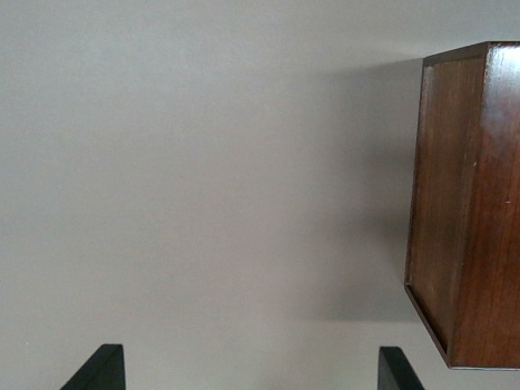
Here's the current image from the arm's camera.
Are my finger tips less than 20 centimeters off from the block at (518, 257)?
No.
